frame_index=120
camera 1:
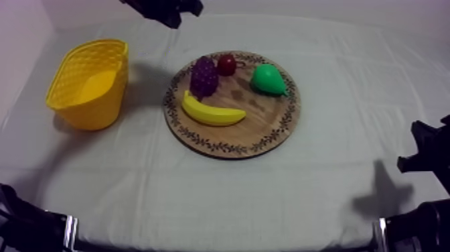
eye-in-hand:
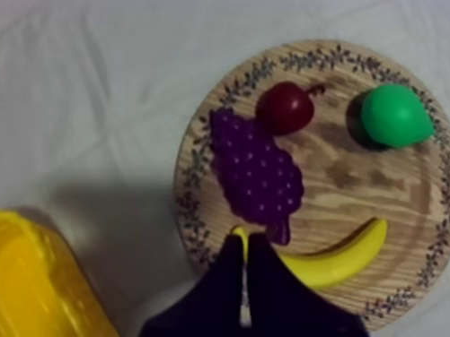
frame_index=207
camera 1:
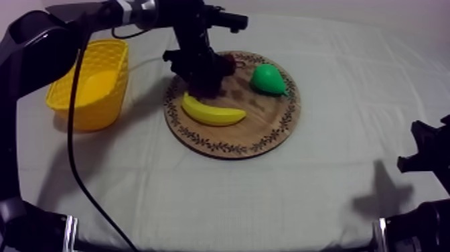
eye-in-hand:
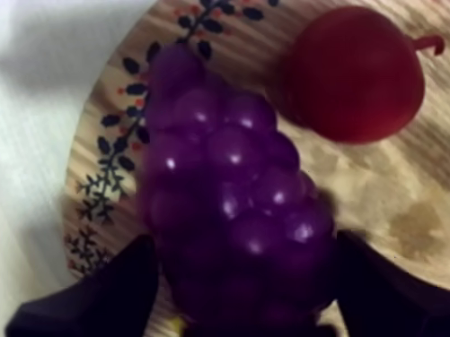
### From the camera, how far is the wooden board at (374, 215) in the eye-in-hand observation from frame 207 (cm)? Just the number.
15.4

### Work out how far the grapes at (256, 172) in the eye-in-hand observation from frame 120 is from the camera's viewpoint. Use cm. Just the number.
30.5

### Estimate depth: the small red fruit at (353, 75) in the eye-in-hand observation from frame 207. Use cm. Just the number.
9.9

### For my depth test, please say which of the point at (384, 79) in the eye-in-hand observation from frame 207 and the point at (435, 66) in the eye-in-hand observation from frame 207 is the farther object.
point at (435, 66) in the eye-in-hand observation from frame 207

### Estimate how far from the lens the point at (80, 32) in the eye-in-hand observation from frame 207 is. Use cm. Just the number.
14.0

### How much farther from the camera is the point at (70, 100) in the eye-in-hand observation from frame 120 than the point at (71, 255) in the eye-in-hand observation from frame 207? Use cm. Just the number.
21.6

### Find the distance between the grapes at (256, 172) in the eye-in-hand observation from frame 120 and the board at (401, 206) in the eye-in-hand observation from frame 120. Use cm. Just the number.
17.6

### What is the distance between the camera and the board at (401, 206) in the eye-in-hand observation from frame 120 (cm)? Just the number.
34.8

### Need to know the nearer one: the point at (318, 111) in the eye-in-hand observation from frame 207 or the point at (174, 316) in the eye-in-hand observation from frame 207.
point at (318, 111) in the eye-in-hand observation from frame 207

